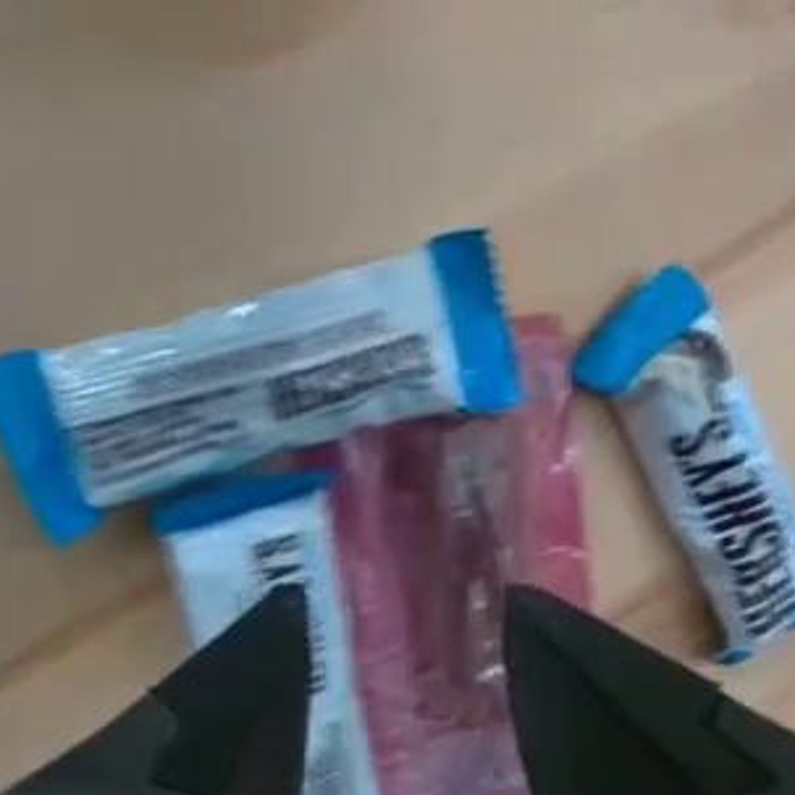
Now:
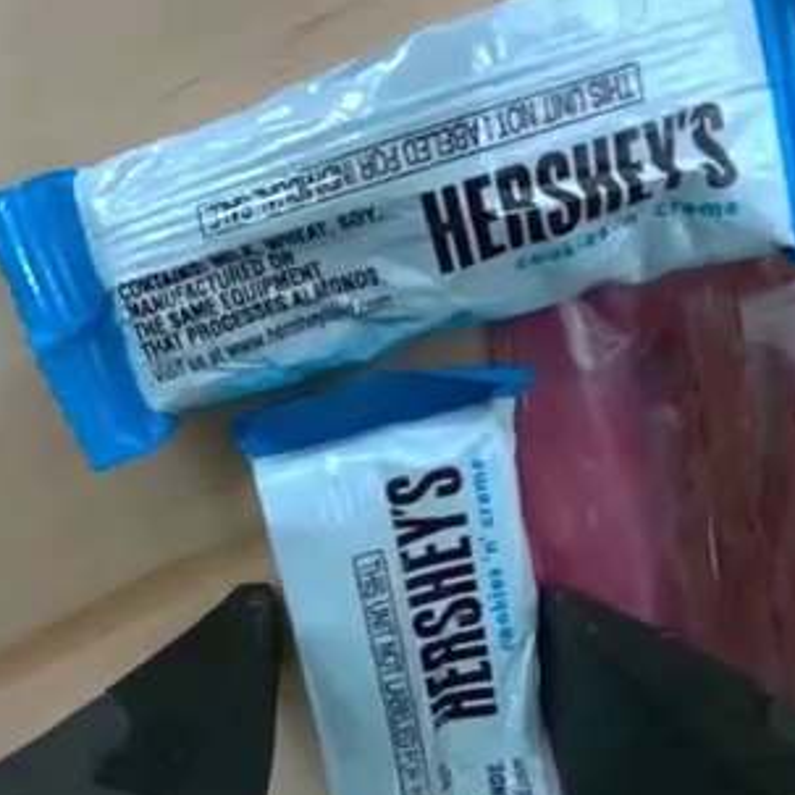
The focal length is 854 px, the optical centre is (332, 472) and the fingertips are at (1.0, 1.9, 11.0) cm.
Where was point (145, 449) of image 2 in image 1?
[85, 532]
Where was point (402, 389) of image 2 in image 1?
[258, 487]
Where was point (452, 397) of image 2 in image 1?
[290, 491]
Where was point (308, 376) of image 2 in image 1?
[189, 483]
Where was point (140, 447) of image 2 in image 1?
[83, 530]
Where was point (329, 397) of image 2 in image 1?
[213, 493]
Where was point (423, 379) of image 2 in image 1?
[270, 481]
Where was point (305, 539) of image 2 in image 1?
[205, 582]
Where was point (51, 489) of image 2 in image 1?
[5, 564]
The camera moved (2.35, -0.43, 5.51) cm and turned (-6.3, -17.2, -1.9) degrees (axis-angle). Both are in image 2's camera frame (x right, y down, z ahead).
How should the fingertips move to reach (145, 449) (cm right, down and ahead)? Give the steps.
In image 1: (85, 532)
Lens distortion: small
Without the rotation = (85, 532) rotated by (6.3, 17.2, 1.9) degrees = (348, 433)
Shift in x = 348 − 145 = 203 px
Pixels from centre = 348 − 332 = 16 px
Depth = (focal length × move right − pixels from centre × move ahead) ÷ shift = (854 × 2.35 − 16 × 5.51) ÷ 203 = (2006.9 − 88.16) ÷ 203 = 1918.74 ÷ 203 = 9.5 cm
Right of the camera = (x − centre x) × depth ÷ focal length = (145 − 332) × 9.5 ÷ 854 = -2.1 cm
Down from the camera = (y − centre y) × depth ÷ focal length = (449 − 472) × 9.5 ÷ 854 = -0.3 cm
Offset = (right, down, depth) − fingertips = (-2.1, -0.3, 9.5) − (1.0, 1.9, 11.0) = (-3.1, -2.2, -1.5) cm
Would the fingertips close on that exact spot? no
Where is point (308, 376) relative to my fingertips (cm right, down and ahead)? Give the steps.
In image 1: (189, 483)
Lens distortion: small
Without the rotation = (189, 483) rotated by (6.3, 17.2, 1.9) degrees = (449, 388)
Shift in x = 449 − 308 = 141 px
Pixels from centre = 449 − 332 = 117 px
Depth = (focal length × move right − pixels from centre × move ahead) ÷ shift = (854 × 2.35 − 117 × 5.51) ÷ 141 = (2006.9 − 644.67) ÷ 141 = 1362.23 ÷ 141 = 9.7 cm
Right of the camera = (x − centre x) × depth ÷ focal length = (308 − 332) × 9.7 ÷ 854 = -0.3 cm
Down from the camera = (y − centre y) × depth ÷ focal length = (376 − 472) × 9.7 ÷ 854 = -1.1 cm
Offset = (right, down, depth) − fingertips = (-0.3, -1.1, 9.7) − (1.0, 1.9, 11.0) = (-1.3, -3.0, -1.3) cm
Would the fingertips close on that exact spot? no
